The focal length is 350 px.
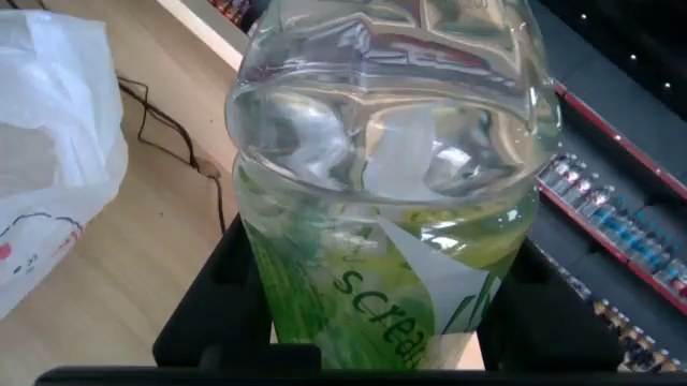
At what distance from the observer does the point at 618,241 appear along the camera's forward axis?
62.97 inches

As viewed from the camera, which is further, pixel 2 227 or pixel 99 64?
pixel 99 64

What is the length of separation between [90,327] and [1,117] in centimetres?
17.0

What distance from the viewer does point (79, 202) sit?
20.3 cm

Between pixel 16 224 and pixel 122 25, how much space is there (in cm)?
44.9

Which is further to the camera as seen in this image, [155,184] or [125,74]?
[125,74]

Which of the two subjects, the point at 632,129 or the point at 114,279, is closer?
the point at 114,279

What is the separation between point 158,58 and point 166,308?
1.238 feet

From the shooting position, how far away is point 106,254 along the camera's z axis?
10.73 inches

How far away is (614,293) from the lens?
178.0 centimetres

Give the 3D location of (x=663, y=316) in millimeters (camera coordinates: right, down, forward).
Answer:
(1597, 609, 1750)

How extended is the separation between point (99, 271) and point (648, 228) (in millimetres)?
2067

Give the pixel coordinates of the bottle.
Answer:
(388,224)

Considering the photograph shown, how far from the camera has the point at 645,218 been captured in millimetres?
1719

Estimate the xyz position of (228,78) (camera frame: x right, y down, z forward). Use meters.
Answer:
(-0.156, -0.157, 0.472)

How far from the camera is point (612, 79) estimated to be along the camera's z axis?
66.53 inches

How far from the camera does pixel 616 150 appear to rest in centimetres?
169.2

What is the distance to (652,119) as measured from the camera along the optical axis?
1681 millimetres
